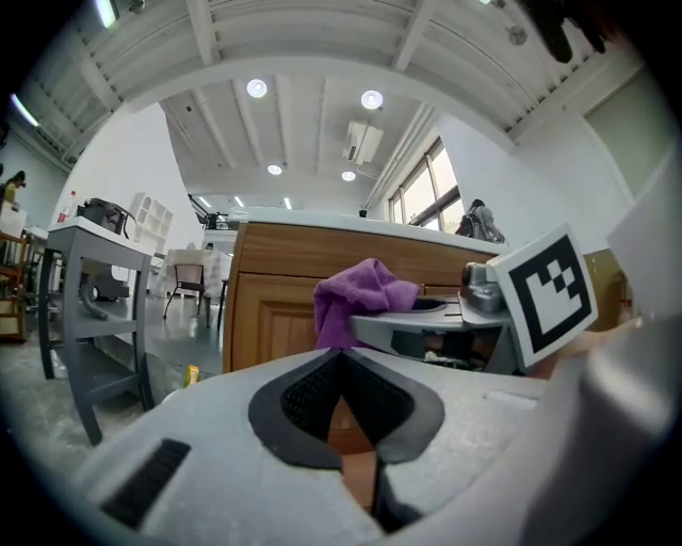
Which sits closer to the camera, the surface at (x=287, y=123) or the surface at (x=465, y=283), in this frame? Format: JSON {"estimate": "surface at (x=465, y=283)"}
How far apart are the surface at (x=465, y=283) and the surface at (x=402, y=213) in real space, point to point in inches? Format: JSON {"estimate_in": 226.1}
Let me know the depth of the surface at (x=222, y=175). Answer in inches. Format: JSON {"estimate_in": 189.1}
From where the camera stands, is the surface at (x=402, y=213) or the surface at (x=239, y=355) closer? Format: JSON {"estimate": "surface at (x=239, y=355)"}
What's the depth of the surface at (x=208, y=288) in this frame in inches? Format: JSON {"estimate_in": 43.4}
